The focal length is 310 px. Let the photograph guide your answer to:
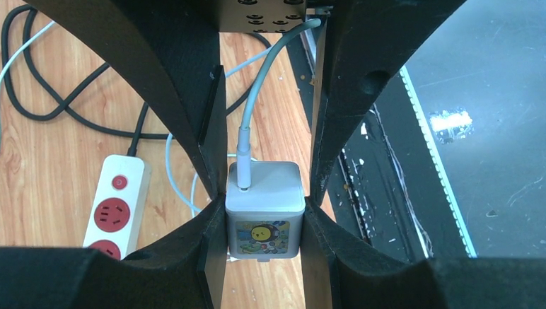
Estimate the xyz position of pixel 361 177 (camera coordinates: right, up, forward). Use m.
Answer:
(0.113, -0.030, 0.395)

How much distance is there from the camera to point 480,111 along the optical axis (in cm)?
43.6

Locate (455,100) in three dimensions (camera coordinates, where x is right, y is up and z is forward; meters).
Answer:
(0.259, 0.077, 0.437)

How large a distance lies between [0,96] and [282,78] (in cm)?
35.5

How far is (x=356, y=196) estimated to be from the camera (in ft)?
1.275

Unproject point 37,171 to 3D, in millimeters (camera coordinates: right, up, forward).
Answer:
(-278, -20, 351)

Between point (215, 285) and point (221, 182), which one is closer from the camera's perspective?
point (215, 285)

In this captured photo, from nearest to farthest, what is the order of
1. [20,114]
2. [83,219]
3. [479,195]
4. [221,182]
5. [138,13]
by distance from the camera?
[138,13] < [221,182] < [83,219] < [20,114] < [479,195]

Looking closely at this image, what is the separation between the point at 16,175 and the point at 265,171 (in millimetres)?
366

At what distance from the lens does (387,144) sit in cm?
40.9

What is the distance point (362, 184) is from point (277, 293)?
170 mm

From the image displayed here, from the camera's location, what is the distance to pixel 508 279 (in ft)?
0.106

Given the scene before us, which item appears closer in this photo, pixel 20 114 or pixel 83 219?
pixel 83 219

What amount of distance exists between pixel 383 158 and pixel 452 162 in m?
0.096

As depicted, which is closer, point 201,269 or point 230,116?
point 201,269

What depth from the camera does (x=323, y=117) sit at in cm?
9.9

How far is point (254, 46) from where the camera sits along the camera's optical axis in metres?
0.426

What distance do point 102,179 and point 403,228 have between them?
36.0 centimetres

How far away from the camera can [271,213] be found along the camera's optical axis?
118mm

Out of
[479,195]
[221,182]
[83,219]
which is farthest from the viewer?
[479,195]

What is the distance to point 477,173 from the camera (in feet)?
1.347

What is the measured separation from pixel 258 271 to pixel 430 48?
399 millimetres

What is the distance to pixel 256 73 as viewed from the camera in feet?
1.365
